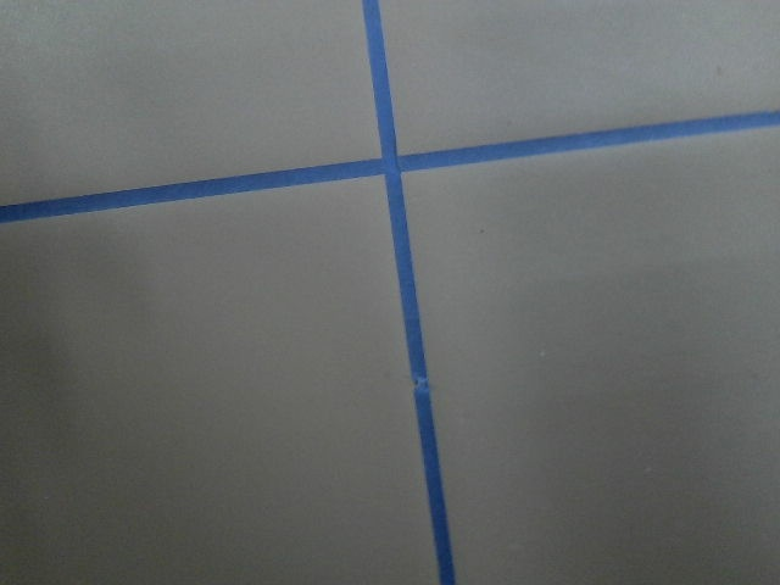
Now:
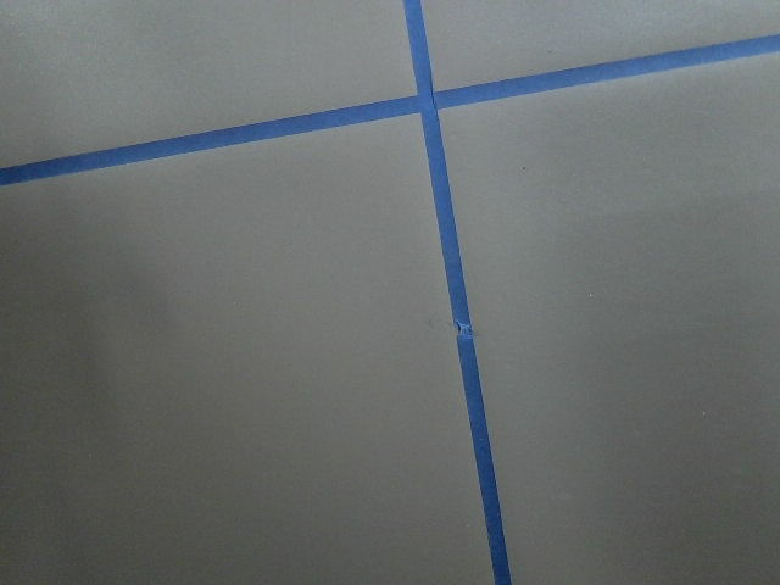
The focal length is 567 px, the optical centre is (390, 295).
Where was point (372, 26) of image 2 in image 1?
[342, 92]
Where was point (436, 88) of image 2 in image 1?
[400, 152]
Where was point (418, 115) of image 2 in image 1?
[382, 176]
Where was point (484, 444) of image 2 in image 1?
[436, 494]
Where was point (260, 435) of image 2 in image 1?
[219, 479]
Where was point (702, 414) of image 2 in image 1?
[646, 472]
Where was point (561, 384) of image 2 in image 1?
[512, 438]
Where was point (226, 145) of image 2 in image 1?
[198, 198]
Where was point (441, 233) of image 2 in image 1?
[402, 289]
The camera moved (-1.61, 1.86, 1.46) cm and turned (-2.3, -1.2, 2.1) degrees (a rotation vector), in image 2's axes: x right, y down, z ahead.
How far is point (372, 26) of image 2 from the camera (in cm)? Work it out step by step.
Same point in image 1: (342, 92)
Lens distortion: small
Without the rotation = (342, 92) rotated by (2.3, 1.2, -2.1) degrees = (345, 68)
Parallax in y = 68 − 26 = 42 px
Pixels from centre = 68 − 295 = -227 px
Depth = (focal length × move down − pixels from centre × move ahead) ÷ parallax = (567 × 1.86 − (-227) × 1.46) ÷ 42 = (1054.62 − (-331.42)) ÷ 42 = 1386.04 ÷ 42 = 33.0 cm
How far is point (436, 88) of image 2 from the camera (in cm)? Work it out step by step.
Same point in image 1: (400, 152)
Lens distortion: small
Without the rotation = (400, 152) rotated by (2.3, 1.2, -2.1) degrees = (406, 127)
Parallax in y = 127 − 88 = 39 px
Pixels from centre = 127 − 295 = -168 px
Depth = (focal length × move down − pixels from centre × move ahead) ÷ parallax = (567 × 1.86 − (-168) × 1.46) ÷ 39 = (1054.62 − (-245.28)) ÷ 39 = 1299.9 ÷ 39 = 33.3 cm
